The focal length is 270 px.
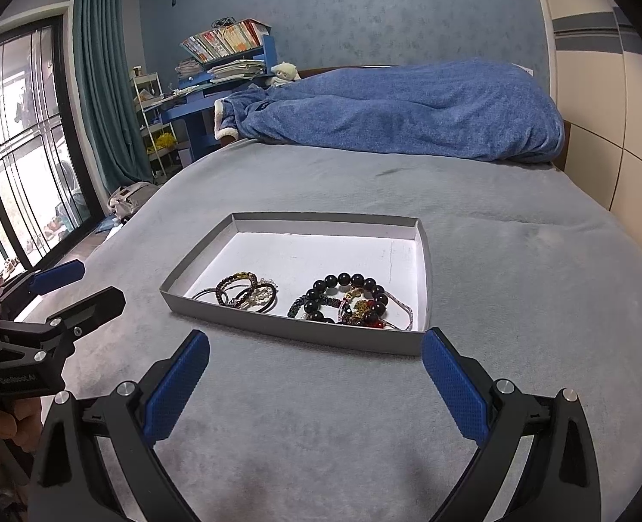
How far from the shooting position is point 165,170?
1.897 m

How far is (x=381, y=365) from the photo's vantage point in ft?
0.713

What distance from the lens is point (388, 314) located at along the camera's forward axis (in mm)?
262

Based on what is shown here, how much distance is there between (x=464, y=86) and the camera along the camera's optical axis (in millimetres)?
717

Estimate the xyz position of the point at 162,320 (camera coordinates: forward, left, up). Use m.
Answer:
(0.281, 0.196, -0.074)

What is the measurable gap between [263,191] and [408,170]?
0.363 meters

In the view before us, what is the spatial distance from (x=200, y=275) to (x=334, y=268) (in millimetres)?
185

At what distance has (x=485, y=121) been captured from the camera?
666 millimetres

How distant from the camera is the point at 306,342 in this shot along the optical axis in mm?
244

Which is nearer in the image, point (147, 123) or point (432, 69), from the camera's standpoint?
point (432, 69)

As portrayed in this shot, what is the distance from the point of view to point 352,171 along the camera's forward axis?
0.628m

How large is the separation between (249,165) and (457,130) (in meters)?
0.708

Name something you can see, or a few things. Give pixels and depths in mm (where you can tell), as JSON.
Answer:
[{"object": "shallow grey box tray", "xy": [298, 220], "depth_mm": 389}, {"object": "teal curtain", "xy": [100, 85]}]

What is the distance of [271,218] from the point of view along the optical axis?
39.9 cm

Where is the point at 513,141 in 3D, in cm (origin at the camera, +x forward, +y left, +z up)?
(61.2, -61.7, 37.6)

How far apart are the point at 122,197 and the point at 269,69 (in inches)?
51.55

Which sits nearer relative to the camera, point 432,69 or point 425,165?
point 425,165

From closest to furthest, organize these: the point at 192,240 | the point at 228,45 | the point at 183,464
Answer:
1. the point at 183,464
2. the point at 192,240
3. the point at 228,45
